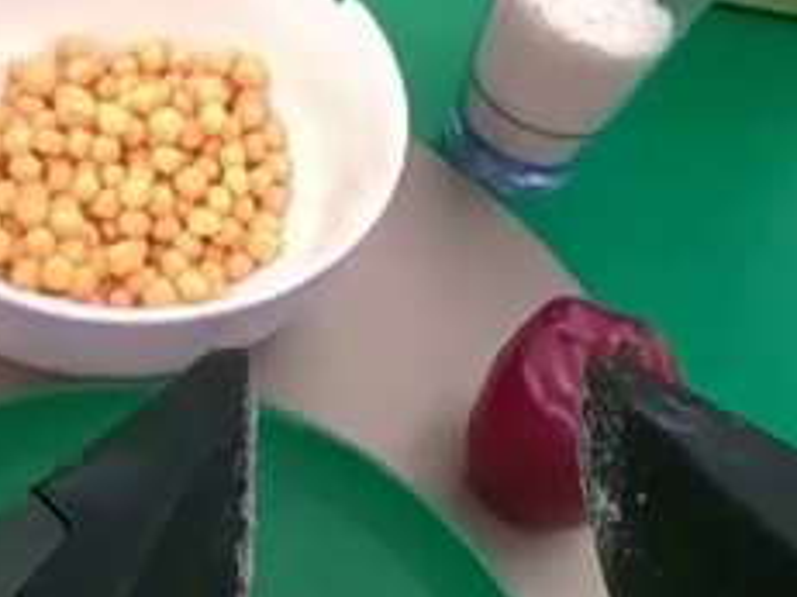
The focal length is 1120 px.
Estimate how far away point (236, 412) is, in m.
0.094
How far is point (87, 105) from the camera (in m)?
0.408
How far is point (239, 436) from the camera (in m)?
0.097
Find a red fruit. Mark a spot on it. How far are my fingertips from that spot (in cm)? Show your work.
Where the fingertips would meet: at (424, 401), depth ≈ 10.9 cm
Red fruit: at (522, 439), depth ≈ 34.4 cm
Forward = object depth - fingertip depth = 34.4 - 10.9 = 23.5 cm
Right of the fingertips ≈ 5.3 cm
Down from the fingertips ≈ 5.2 cm
Distance = sqrt(forward^2 + right^2 + down^2) = sqrt(23.5^2 + 5.3^2 + 5.2^2) = 24.6 cm
